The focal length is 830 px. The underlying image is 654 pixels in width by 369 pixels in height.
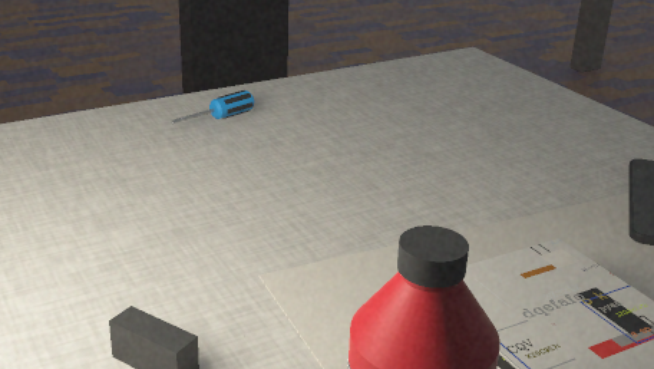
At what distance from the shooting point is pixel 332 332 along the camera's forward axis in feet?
1.83

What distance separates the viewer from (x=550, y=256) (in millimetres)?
596

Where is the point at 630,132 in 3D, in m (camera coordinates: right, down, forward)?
(0.320, -0.055, 0.886)

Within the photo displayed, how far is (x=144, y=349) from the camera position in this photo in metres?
0.51

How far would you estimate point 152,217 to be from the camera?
0.69 meters

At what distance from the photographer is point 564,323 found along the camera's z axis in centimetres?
52.5

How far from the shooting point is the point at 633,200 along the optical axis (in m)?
0.73

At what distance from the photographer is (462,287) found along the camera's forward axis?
36.5 cm

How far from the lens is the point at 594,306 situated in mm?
543

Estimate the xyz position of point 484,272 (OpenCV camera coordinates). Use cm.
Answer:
(10.7, 6.0, 57.4)
